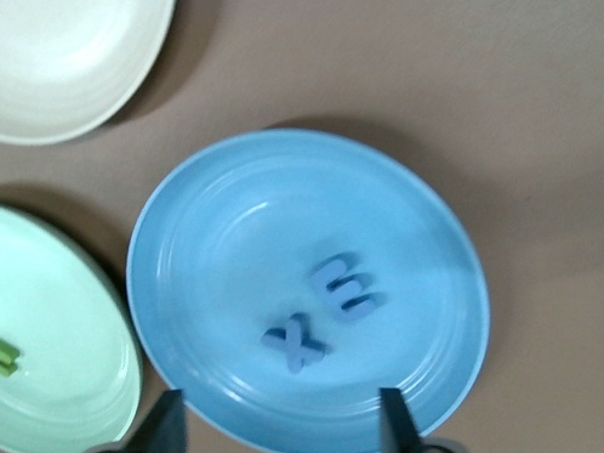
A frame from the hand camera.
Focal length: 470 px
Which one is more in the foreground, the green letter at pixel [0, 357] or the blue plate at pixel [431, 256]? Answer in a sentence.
Looking at the green letter at pixel [0, 357] and the blue plate at pixel [431, 256], what sits nearer the lens is the blue plate.
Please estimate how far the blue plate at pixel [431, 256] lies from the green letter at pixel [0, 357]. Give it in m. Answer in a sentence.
Between the blue plate at pixel [431, 256] and the green letter at pixel [0, 357], the distance is 0.323 metres.
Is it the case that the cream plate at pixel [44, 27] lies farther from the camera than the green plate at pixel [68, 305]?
nope
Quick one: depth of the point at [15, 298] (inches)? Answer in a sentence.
Relative to the camera, the point at [15, 298] sits at a depth of 13.2 inches.
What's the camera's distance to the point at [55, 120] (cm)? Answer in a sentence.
The distance from the camera to the point at [55, 120] is 26.3 centimetres.
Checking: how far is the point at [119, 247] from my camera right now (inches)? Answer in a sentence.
The point at [119, 247] sits 11.9 inches from the camera.
